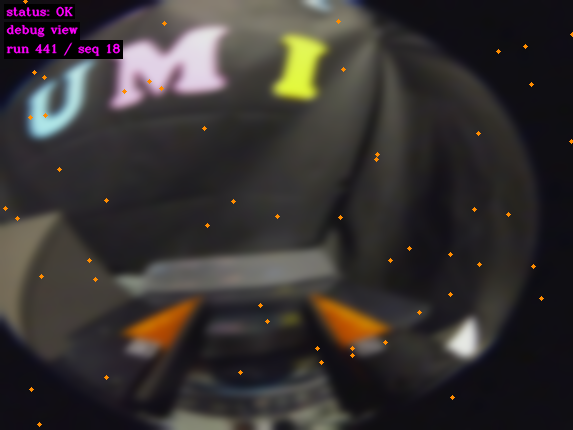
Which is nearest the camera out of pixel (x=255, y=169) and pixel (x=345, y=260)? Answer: Pixel (x=255, y=169).
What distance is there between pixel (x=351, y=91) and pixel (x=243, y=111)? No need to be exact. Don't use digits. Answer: Forty-four centimetres.
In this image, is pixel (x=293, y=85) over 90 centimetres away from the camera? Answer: No.
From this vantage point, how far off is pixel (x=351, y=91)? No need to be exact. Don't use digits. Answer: Fifty-six centimetres.
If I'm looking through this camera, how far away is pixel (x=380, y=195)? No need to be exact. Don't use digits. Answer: Seventy-six centimetres.
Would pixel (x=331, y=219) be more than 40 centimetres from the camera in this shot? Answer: Yes.
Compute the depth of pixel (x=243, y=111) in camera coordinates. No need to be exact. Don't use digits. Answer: Fifty-two centimetres.
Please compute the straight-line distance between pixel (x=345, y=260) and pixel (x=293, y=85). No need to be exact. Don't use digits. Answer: One hundred centimetres.
